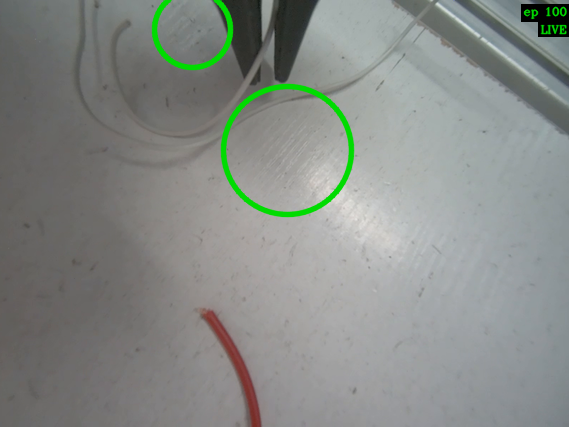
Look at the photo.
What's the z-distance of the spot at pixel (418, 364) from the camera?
0.09 metres.

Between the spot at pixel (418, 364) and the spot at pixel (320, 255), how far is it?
Approximately 0.05 metres.

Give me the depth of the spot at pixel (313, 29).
Looks like 0.10 metres.

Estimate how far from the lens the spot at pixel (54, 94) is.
Close to 0.09 metres.

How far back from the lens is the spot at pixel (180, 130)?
Somewhere near 0.09 metres.

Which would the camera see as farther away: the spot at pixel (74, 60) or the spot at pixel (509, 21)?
I'd go with the spot at pixel (509, 21).

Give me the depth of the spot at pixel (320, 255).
Its depth is about 0.09 metres.

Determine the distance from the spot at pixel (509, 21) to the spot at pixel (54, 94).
Looks like 0.20 metres.

